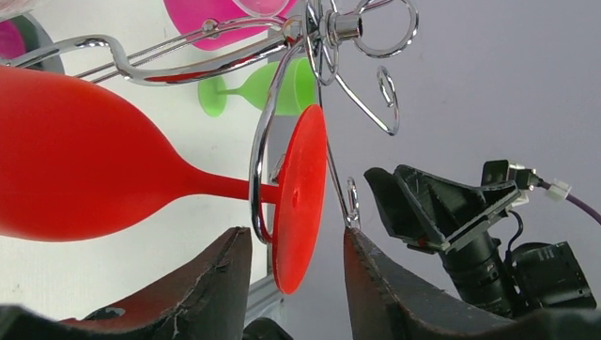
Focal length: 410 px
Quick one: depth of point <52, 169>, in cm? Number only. 16.1
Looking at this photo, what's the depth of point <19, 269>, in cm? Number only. 38.3
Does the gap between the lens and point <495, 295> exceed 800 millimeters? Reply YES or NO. NO
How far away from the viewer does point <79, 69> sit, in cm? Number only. 44.3
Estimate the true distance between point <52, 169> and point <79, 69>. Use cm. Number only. 33.3
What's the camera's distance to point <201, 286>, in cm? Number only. 8.7
